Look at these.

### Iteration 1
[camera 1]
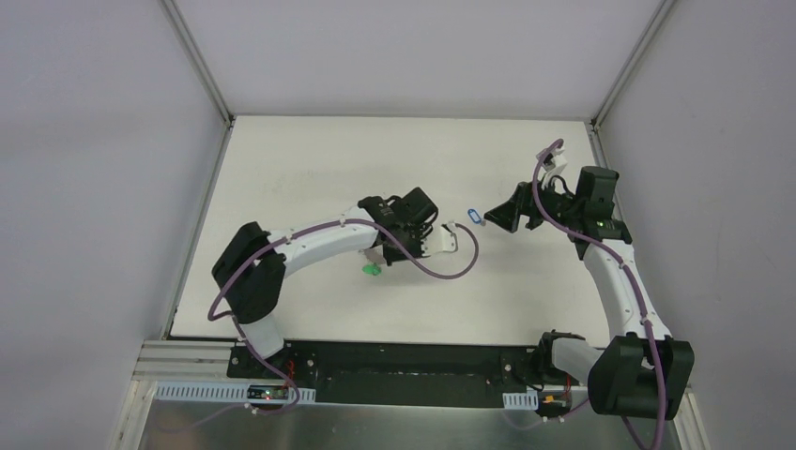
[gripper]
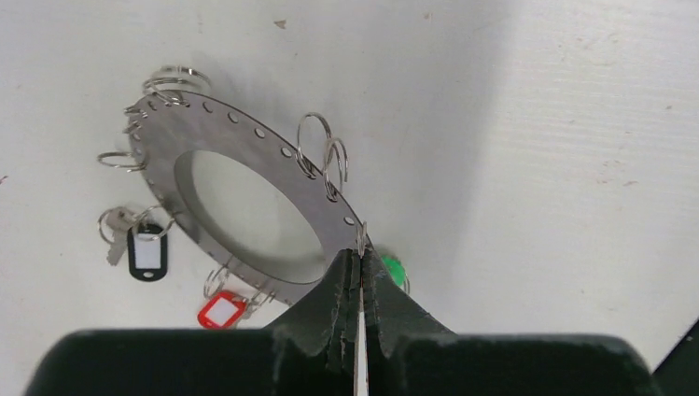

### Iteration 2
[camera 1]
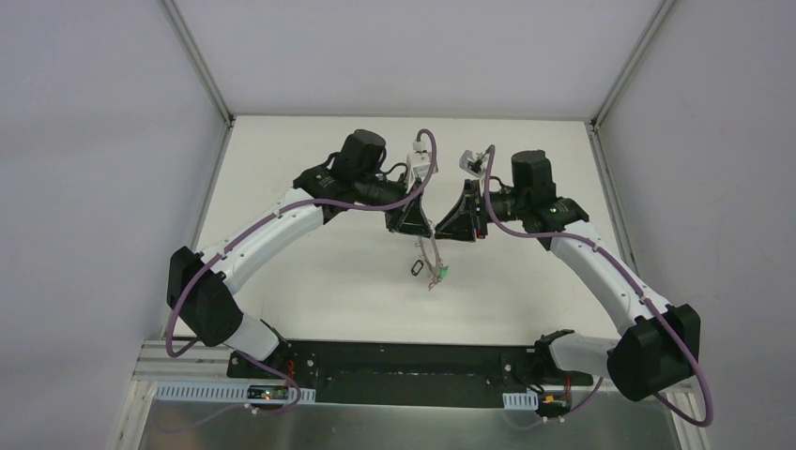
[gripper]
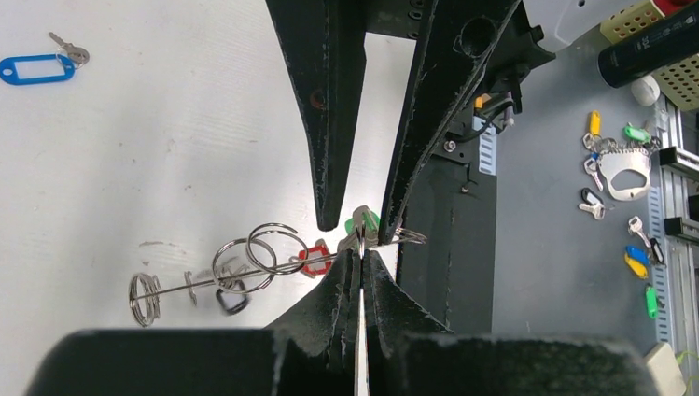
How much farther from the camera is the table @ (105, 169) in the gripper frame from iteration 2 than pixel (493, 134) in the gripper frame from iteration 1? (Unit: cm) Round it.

16 cm


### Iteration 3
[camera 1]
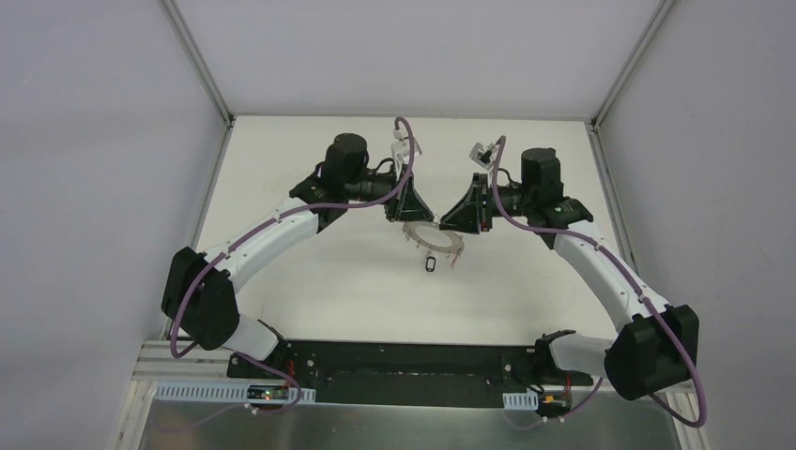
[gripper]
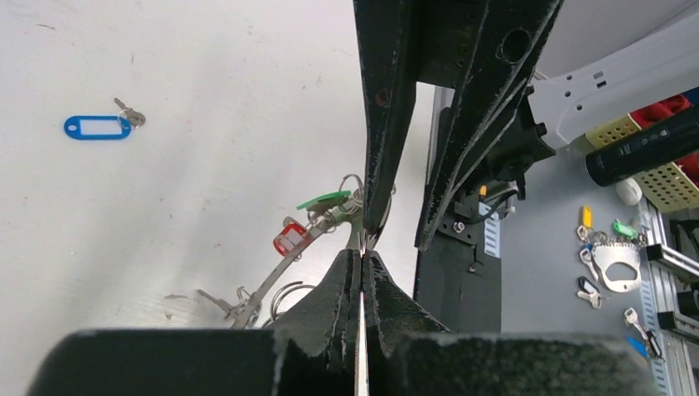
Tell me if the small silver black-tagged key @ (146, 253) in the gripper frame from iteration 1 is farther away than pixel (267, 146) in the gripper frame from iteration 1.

Yes

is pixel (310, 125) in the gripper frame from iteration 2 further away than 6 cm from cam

Yes

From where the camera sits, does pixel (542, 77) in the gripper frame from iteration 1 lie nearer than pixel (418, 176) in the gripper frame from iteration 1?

Yes

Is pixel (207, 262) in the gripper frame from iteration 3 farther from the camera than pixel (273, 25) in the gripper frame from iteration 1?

Yes

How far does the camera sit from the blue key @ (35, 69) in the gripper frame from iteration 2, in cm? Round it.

33 cm

